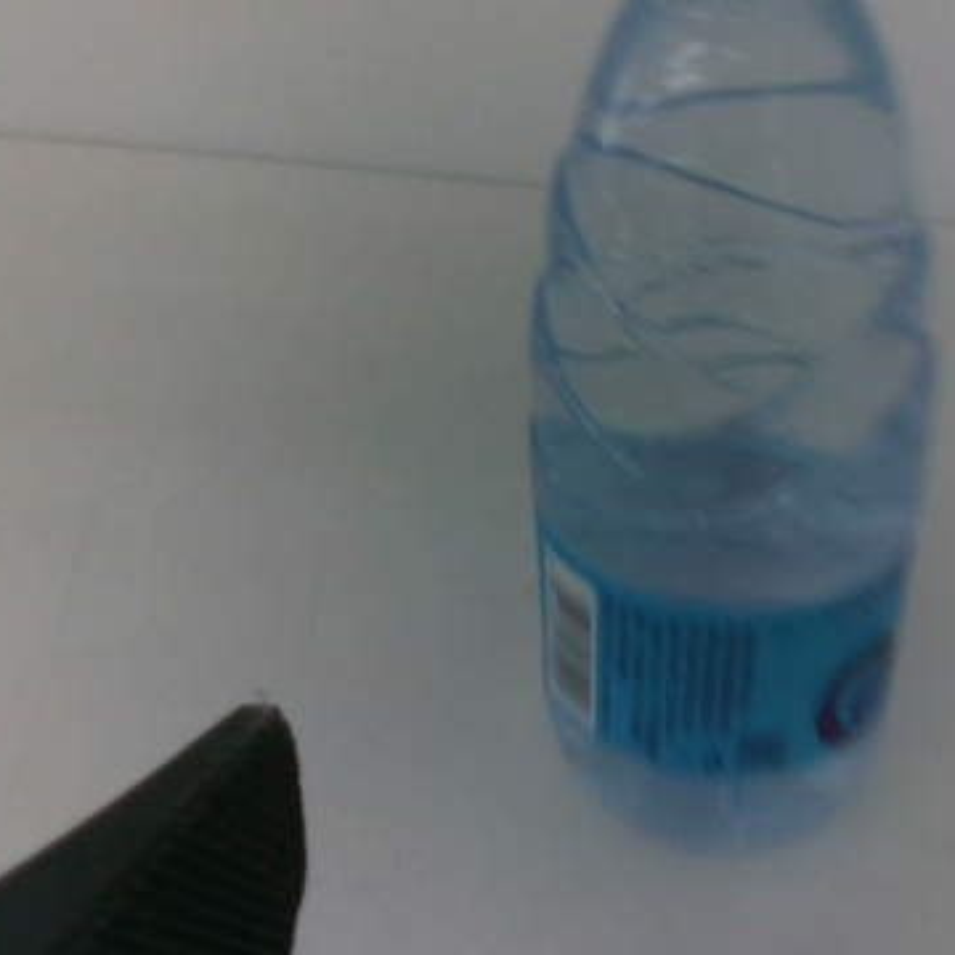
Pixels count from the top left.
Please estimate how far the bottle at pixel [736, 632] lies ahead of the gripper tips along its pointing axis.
6.3 cm more.
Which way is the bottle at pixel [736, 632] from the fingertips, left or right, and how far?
About 1.5 cm right, I think.
